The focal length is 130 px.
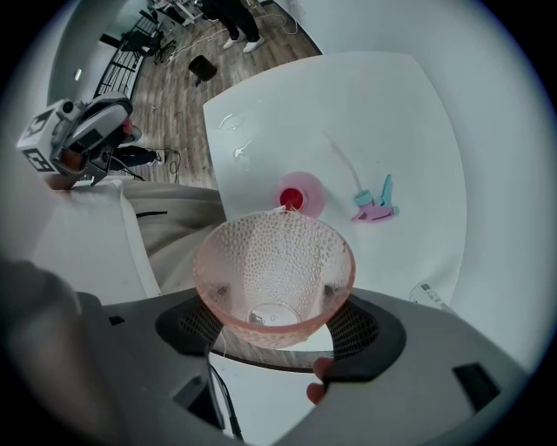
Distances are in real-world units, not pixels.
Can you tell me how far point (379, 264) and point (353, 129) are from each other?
0.921 ft

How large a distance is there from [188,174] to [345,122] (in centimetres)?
158.5

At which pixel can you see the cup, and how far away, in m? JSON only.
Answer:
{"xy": [274, 262], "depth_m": 0.100}

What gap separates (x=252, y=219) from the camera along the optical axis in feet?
0.298

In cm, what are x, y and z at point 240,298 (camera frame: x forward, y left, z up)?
(9.8, 2.9, -6.4)

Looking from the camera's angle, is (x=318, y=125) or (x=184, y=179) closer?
(x=318, y=125)

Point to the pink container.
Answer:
(300, 196)

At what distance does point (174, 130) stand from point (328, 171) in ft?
6.595

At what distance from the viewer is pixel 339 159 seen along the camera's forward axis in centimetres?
22.2

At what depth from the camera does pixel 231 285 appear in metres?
0.091

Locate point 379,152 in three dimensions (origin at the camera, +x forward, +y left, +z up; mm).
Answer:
(198, -196, 130)

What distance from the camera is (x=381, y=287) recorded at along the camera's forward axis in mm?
239

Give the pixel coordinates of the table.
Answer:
(391,105)

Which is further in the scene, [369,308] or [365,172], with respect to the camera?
[365,172]

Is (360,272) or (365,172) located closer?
(365,172)

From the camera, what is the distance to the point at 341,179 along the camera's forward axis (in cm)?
22.8

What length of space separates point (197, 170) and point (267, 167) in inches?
52.75

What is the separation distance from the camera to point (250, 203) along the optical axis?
0.283 m

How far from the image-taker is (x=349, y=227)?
0.240 m

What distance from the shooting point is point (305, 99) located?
8.40 inches
